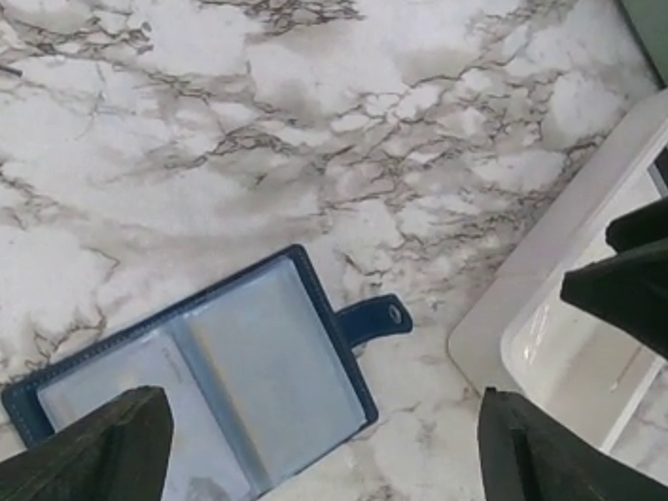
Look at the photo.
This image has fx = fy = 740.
How far off is the spot at x=87, y=99 from whoever took this picture in cm? Answer in JSON.
Answer: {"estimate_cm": 34.3}
Let me know how far beyond the spot at x=197, y=21 the spot at x=538, y=229 sits along the viewing direction. In cm, please. Answer in JSON.
Answer: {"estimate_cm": 7.6}
Tell me the distance between the spot at x=538, y=229 and the spot at x=33, y=371. In cm, please. Answer in JSON.
Answer: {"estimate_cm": 29.2}
If I'm looking through this camera, how far away is the spot at x=84, y=34 in cm? Answer in JSON.
Answer: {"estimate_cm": 34.6}
Would you say the spot at x=33, y=371 lies more than 18 centimeters from where the camera is? Answer in JSON.
Answer: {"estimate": true}
In this picture, how far from the camera is the spot at x=127, y=295 in cm? Answer in JSON.
Answer: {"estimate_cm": 34.2}
Looking at this photo, what's the depth of the spot at x=286, y=439 in cm? Answer in JSON.
Answer: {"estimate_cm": 35.8}
